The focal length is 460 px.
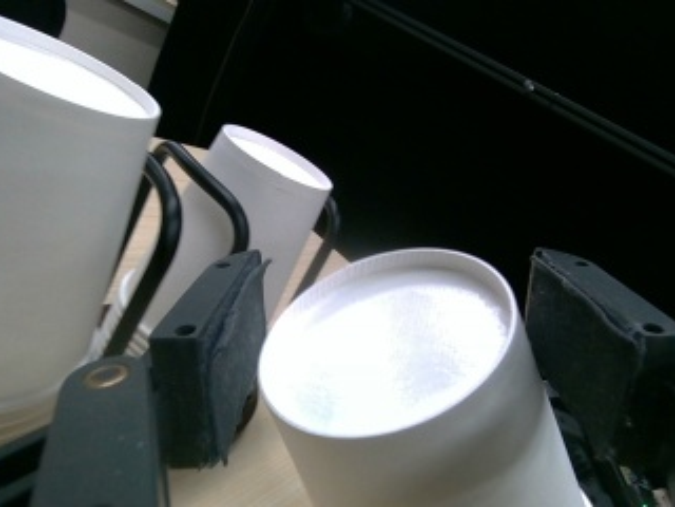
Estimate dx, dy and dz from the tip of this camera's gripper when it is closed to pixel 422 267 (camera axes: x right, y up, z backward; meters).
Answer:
(0.007, 0.004, 0.005)

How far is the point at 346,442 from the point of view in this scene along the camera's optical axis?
2.82 inches

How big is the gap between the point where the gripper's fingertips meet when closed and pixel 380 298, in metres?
0.01

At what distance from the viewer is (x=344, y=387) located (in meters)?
0.08

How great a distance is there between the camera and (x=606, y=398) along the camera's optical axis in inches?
2.85

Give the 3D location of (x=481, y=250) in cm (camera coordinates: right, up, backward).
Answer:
(36.2, 0.8, -113.4)

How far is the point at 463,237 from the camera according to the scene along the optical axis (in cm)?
115.8

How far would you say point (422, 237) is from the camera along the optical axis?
121.1 cm

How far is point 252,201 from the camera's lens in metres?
0.18

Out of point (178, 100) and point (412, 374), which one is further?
point (178, 100)

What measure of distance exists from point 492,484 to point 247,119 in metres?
1.54

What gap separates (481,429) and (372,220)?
48.05 inches

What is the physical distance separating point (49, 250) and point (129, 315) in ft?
0.13

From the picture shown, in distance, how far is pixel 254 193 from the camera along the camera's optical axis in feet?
0.60

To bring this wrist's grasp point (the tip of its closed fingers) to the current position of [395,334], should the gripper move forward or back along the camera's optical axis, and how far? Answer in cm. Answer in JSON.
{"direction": "back", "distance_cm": 2.2}

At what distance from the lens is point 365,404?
79 millimetres

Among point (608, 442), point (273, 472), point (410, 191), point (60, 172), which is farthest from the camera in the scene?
point (410, 191)

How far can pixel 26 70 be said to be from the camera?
0.11 meters

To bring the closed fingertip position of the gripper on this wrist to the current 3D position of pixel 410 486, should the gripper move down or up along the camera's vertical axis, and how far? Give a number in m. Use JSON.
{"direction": "down", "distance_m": 0.029}

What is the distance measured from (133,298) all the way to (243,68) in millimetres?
1490

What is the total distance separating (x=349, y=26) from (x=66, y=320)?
53.98 inches

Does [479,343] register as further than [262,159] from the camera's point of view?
No

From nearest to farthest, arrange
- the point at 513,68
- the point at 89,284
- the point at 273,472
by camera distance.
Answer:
the point at 89,284
the point at 273,472
the point at 513,68

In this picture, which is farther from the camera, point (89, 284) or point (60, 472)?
point (89, 284)

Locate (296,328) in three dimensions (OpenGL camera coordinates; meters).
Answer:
(-0.008, -0.016, -0.096)

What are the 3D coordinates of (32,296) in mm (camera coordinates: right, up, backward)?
(-81, -12, -124)

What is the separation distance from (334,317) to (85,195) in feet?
0.24
